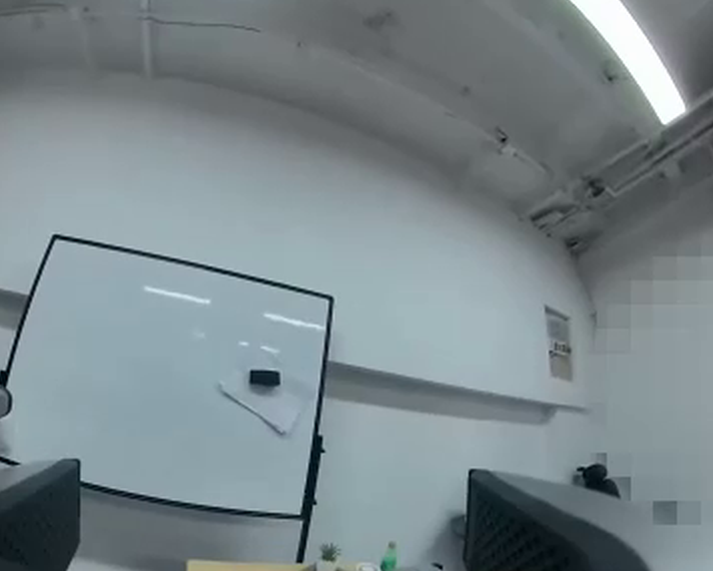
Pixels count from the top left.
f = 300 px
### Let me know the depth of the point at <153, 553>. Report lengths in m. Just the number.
0.768

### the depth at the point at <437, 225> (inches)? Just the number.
87.8

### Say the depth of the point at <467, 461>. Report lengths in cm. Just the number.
180.3

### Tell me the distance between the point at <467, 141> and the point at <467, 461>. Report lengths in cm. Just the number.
228.8

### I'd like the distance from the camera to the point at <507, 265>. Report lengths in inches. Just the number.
99.7

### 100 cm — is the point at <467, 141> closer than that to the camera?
Nope.

